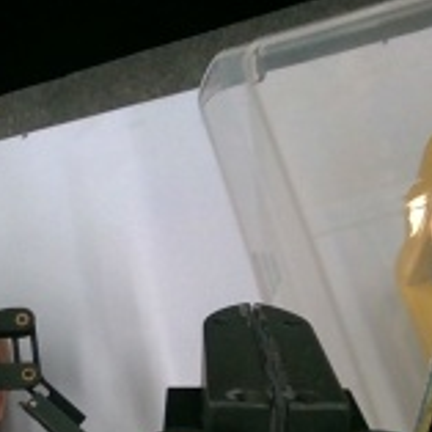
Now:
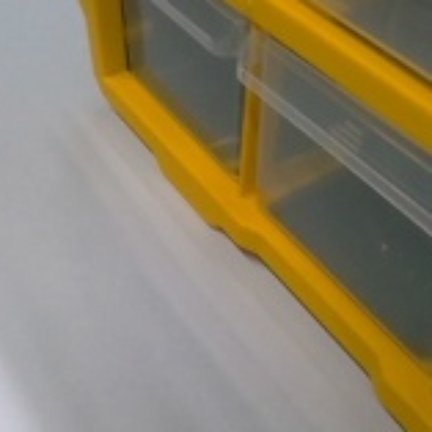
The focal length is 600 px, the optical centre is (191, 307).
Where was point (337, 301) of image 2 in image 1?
out of view
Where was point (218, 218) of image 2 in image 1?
out of view
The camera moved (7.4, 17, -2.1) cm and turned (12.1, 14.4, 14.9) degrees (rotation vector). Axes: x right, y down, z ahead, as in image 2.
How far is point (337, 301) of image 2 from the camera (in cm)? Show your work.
In image 1: out of view, so can't triangulate
Depth ≈ 24.1 cm
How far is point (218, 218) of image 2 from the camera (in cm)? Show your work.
In image 1: out of view, so can't triangulate
Depth ≈ 28.5 cm
